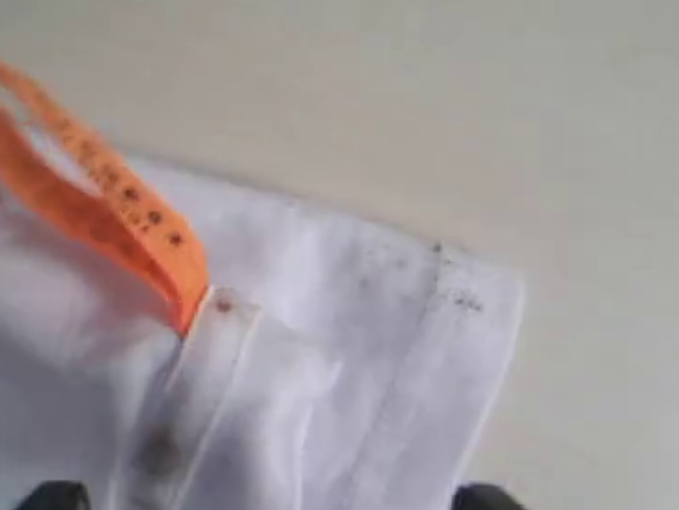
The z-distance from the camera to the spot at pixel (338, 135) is 195 millimeters.
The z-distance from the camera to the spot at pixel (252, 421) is 172 millimeters.
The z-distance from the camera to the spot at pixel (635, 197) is 209 millimeters.
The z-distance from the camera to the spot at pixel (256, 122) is 192 millimeters.
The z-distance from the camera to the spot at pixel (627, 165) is 209 millimeters.
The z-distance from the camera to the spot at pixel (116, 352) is 161 millimeters.
